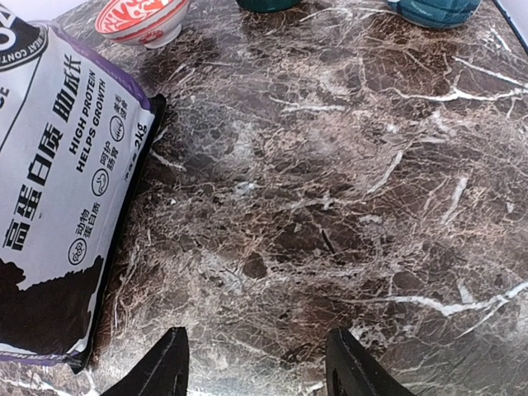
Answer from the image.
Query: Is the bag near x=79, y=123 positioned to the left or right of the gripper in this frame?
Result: Left.
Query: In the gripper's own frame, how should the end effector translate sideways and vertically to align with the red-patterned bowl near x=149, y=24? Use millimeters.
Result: Left 101 mm, then up 140 mm.
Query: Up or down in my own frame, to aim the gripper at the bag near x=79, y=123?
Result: Up.
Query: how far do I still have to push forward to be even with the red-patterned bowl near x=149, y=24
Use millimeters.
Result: 204 mm.
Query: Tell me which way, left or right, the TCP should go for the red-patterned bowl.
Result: Left.
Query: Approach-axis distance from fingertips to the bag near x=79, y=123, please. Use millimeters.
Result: 69 mm.
